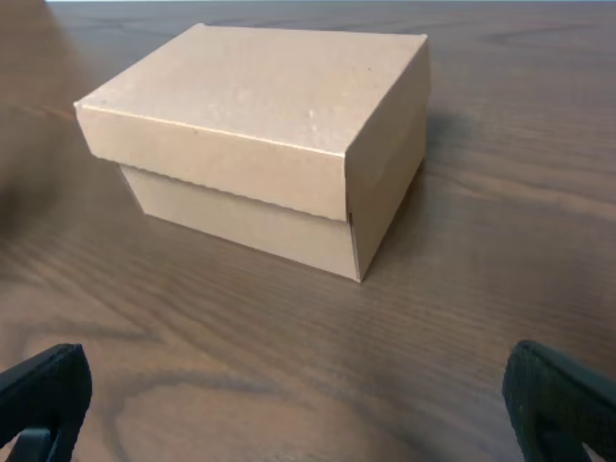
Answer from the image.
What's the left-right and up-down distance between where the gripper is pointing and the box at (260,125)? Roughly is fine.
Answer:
Left: 0.02 m, up: 0.02 m
